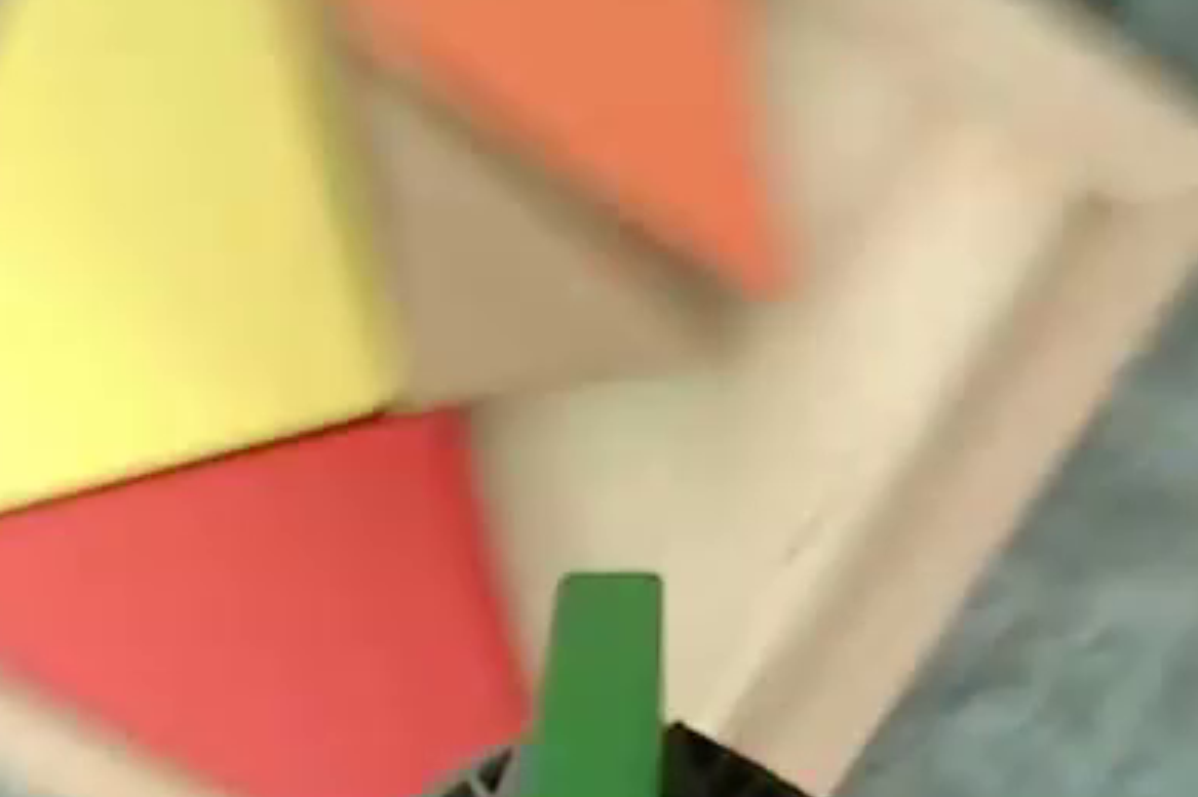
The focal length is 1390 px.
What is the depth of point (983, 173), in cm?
14.3
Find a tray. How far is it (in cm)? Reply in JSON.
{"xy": [1125, 146], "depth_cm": 13.5}
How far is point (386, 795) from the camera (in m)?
0.153
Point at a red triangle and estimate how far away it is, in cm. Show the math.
Location: (198, 598)
Edges: (137, 482), (216, 792)
Span in pixels = √((216 − 137)² + (792 − 482)²) = 320 px
Actual span ≈ 3.5 cm
Depth = focal length × actual span ÷ span in pixels = 1390 × 3.5 ÷ 320 = 15.2 cm
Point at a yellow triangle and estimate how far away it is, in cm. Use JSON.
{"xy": [106, 256], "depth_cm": 13.7}
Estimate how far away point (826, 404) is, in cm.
15.0
